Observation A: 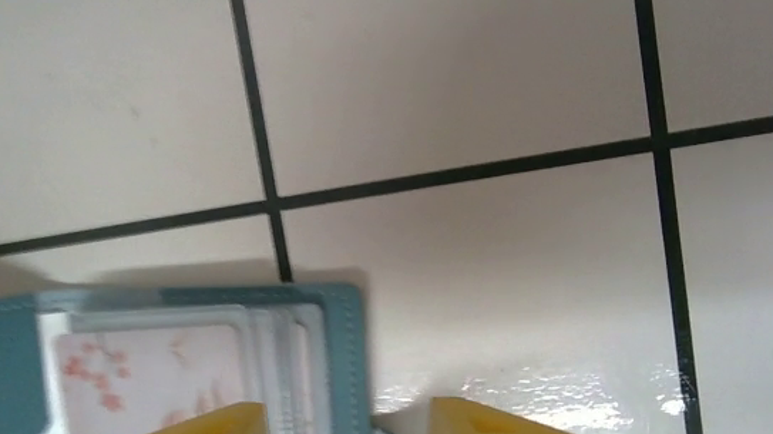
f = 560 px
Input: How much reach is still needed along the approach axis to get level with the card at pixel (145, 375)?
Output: Approx. 6.2 cm
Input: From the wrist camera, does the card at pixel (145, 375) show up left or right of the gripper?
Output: Left
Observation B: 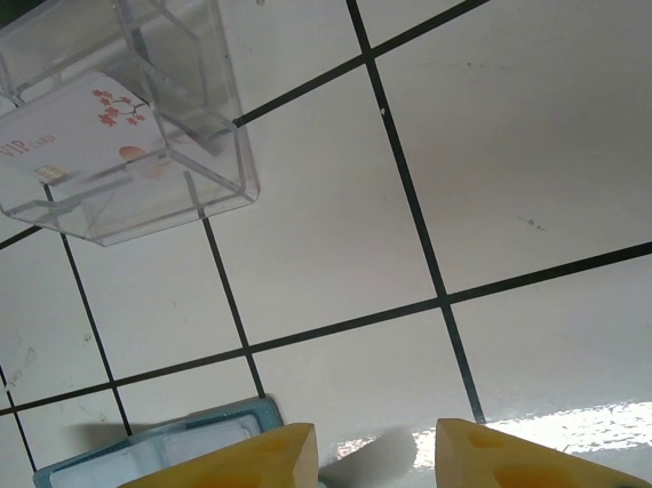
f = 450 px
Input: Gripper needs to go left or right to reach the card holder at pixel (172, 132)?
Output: Left
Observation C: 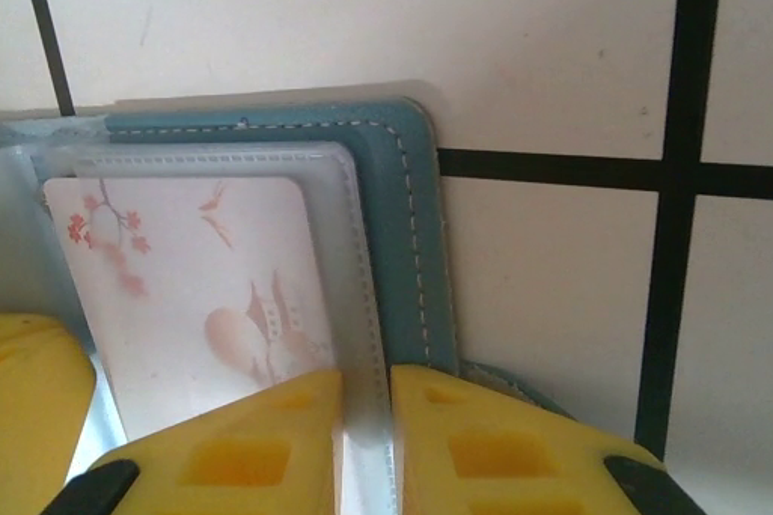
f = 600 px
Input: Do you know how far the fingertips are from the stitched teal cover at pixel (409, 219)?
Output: Approx. 3.2 cm
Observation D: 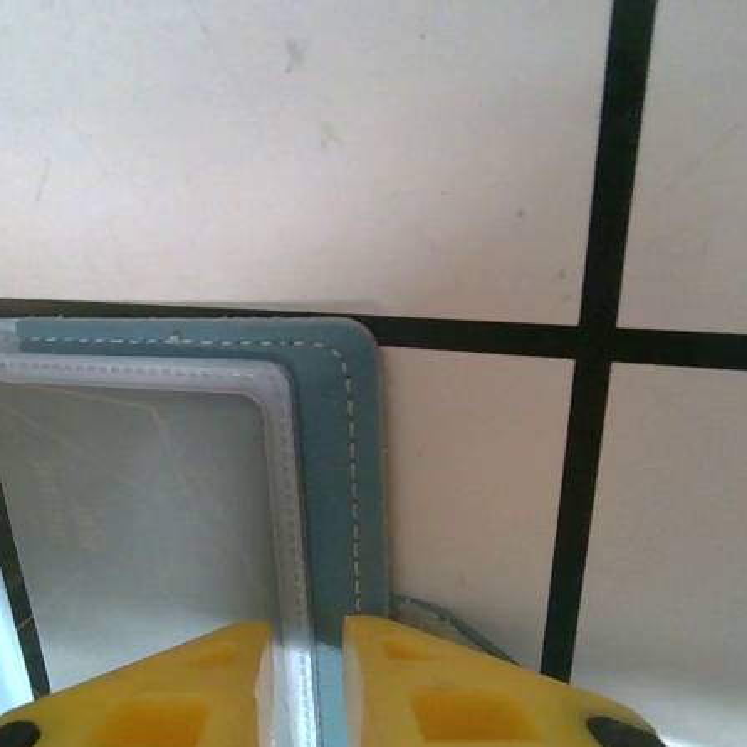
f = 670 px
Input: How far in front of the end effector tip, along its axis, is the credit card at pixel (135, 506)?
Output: Approx. 1.6 cm
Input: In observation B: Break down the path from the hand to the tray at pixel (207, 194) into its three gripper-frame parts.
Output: 7.7 cm left, 1.3 cm up, 13.9 cm forward
